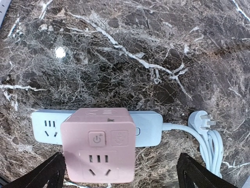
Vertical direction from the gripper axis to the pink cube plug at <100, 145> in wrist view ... up
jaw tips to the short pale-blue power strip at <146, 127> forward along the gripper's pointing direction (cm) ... 6
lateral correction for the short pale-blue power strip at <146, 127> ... right
